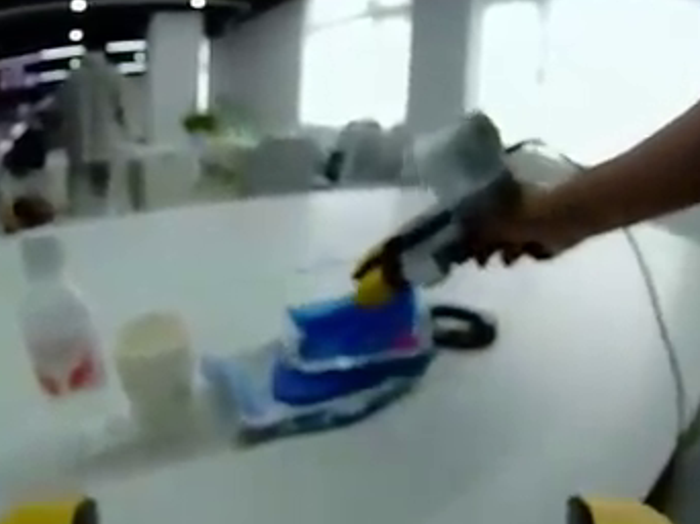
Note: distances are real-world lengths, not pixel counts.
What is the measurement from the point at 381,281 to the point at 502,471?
19.4 centimetres

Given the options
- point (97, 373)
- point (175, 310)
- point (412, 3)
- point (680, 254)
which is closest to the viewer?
point (97, 373)

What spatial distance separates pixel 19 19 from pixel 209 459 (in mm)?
6259

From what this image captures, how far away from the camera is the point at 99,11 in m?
4.516

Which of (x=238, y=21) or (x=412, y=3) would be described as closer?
(x=412, y=3)

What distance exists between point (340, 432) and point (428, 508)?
0.101 metres

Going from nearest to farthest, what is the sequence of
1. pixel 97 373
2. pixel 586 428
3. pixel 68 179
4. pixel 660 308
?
pixel 97 373
pixel 586 428
pixel 660 308
pixel 68 179

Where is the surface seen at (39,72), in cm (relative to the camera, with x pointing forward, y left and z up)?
(228.0, 211.7, 143.5)

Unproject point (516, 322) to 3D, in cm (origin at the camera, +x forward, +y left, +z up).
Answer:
(56.1, -22.8, -7.7)

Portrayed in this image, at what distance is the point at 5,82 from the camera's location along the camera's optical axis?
7.053 ft

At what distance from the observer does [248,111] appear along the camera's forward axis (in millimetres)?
5791

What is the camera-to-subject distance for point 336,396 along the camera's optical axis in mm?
373

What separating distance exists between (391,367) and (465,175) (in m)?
0.187

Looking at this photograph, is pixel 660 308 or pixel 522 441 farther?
pixel 660 308

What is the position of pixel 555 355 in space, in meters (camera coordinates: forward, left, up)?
(0.482, -0.253, -0.106)

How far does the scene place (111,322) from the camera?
0.478m

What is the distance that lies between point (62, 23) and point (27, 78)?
3402 mm

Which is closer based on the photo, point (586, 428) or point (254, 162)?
point (586, 428)

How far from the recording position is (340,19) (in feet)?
13.179

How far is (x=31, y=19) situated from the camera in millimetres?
3896

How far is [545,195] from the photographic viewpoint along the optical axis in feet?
1.057

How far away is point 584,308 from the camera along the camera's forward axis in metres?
0.632

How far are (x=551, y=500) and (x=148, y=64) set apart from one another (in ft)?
20.063
